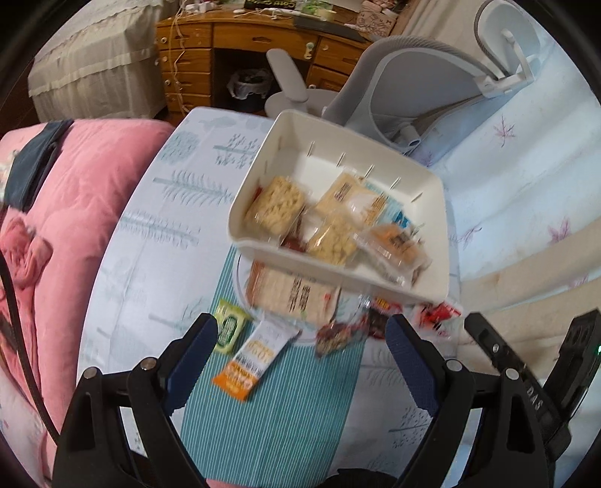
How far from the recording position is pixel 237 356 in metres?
0.261

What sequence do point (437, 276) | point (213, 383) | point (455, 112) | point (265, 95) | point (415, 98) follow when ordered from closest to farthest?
point (213, 383) < point (437, 276) < point (415, 98) < point (455, 112) < point (265, 95)

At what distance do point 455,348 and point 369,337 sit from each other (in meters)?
0.209

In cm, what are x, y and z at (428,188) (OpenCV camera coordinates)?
(24.7, -12.7, 38.3)

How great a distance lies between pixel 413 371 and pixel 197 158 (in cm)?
42.5

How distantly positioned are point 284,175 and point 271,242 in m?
0.135

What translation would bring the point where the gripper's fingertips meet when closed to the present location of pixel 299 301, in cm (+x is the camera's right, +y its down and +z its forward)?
(0.0, 2.8, 17.4)

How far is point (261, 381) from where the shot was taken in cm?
27.1

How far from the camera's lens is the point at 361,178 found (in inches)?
14.69

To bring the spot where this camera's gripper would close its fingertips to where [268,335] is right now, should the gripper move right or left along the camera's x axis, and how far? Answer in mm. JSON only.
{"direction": "left", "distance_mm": 38}

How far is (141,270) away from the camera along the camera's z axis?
28.2 centimetres

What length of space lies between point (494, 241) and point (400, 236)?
22.1 cm

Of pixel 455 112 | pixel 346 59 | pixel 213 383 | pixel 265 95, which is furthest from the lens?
pixel 265 95

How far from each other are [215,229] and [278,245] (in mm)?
99

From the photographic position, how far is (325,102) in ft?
2.543

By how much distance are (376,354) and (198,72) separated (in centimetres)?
135.4

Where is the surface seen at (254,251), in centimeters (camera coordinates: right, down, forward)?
(-5.2, -0.3, 26.9)

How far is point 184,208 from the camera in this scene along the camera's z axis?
32.6 cm

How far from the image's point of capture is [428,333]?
303mm

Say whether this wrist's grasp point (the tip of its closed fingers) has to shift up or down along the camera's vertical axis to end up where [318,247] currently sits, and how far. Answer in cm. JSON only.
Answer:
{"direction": "up", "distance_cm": 4.4}

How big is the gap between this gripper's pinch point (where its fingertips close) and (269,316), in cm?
17.3

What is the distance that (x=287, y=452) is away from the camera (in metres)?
0.239

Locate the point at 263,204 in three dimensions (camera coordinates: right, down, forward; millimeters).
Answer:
(-48, -67, 306)

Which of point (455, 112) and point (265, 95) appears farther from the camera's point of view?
point (265, 95)

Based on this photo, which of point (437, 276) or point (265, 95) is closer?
point (437, 276)

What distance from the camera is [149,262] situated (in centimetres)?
28.8

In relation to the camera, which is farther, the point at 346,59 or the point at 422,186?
the point at 346,59
